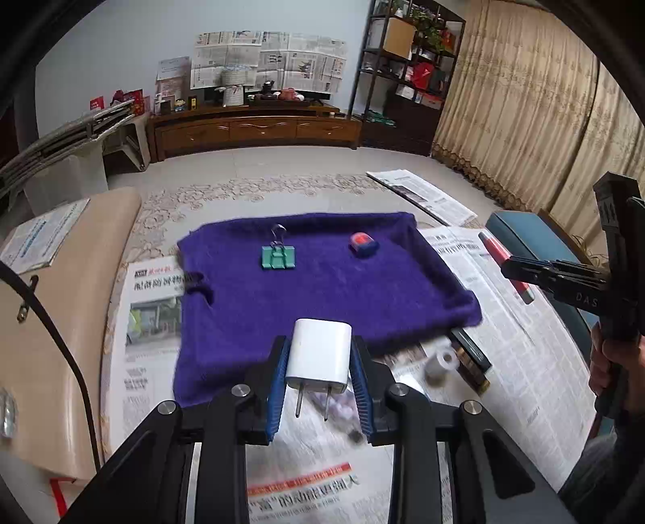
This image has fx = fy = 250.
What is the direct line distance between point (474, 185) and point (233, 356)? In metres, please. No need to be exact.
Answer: Between point (474, 185) and point (233, 356), the distance is 2.86 m.
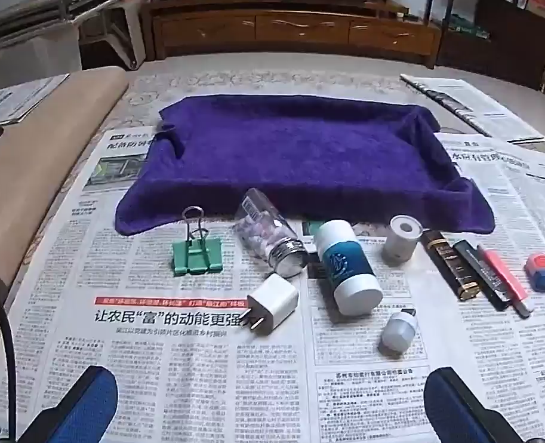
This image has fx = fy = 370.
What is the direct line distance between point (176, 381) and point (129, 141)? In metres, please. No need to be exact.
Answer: Between point (176, 381) and point (129, 141), the distance is 0.35 m.
